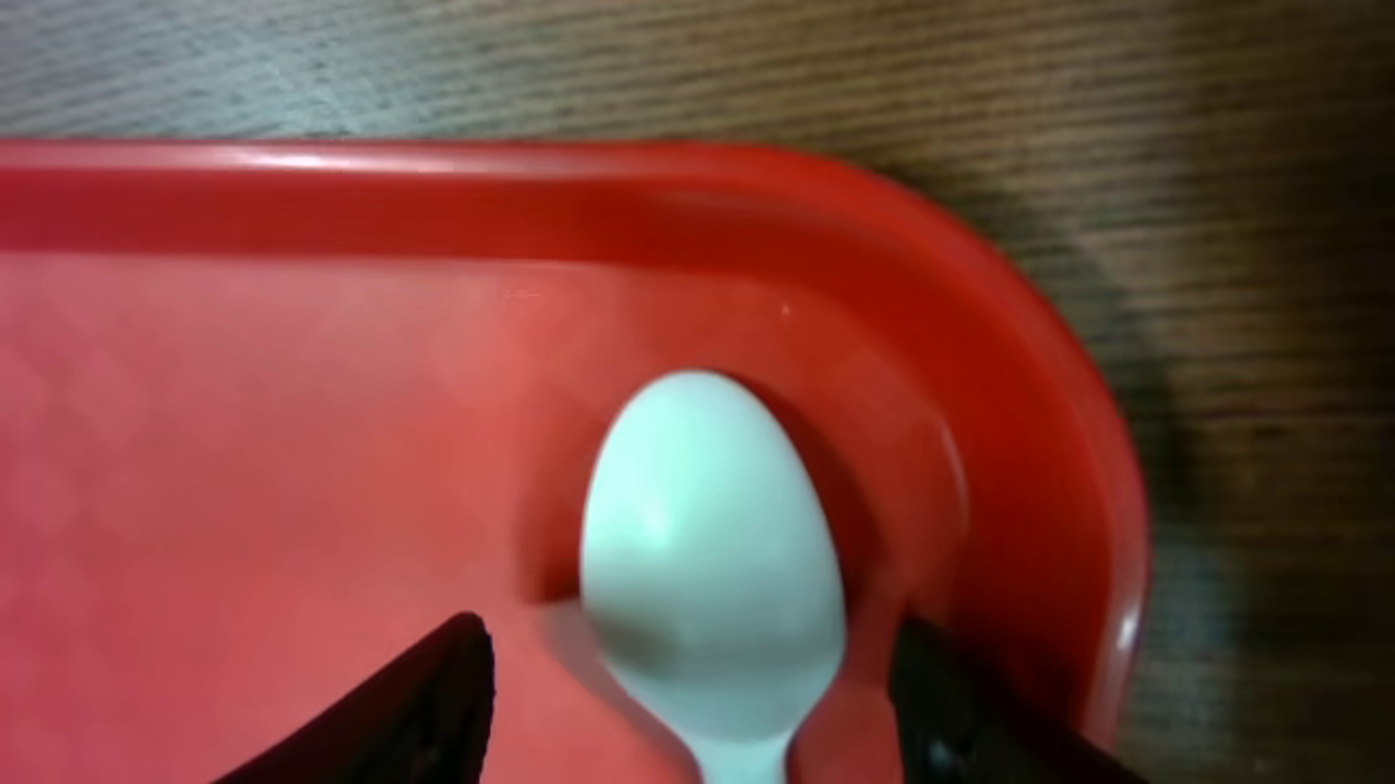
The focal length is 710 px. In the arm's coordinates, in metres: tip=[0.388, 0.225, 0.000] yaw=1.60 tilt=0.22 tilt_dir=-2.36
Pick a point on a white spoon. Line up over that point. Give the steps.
White spoon: at (709, 562)
Where the gripper would land: (689, 649)
Error right in the image ≈ 0.003 m
Error up in the image ≈ 0.015 m
Image right, in the arm's axes = (cos(yaw), sin(yaw)) = (cos(1.60), sin(1.60)) = (-0.029, 1.000)
Image up, in the arm's axes = (-sin(yaw), cos(yaw)) = (-1.000, -0.029)
Move = error right × image right + error up × image up = 0.003 × (-0.029, 1.000) + 0.015 × (-1.000, -0.029) = (-0.015, 0.003) m
Goal = tip + move = (0.388, 0.225) + (-0.015, 0.003) = (0.373, 0.228) m
Distance to move = √((-0.015)² + 0.003²) = 0.015 m
Lined up before moving (within 0.02 m)? 0.015 < 0.02, so yes
